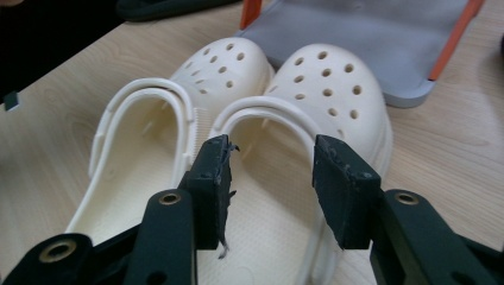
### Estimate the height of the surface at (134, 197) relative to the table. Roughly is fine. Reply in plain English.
Its height is 3 centimeters.

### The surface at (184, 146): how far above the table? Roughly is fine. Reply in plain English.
Its height is 8 centimeters.

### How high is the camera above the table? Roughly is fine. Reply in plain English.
It's 20 centimeters up.

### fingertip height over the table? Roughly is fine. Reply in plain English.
I'd estimate 11 centimeters.

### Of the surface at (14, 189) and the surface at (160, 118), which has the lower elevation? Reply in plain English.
It's the surface at (14, 189).

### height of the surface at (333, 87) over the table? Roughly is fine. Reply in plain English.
It's 6 centimeters up.

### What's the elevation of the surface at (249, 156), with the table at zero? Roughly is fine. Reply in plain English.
Its height is 3 centimeters.

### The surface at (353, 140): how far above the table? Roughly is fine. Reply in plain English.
Its height is 6 centimeters.

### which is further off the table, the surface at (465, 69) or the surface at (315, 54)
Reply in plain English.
It's the surface at (315, 54).

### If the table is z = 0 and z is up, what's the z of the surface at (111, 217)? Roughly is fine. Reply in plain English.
It's 3 centimeters up.

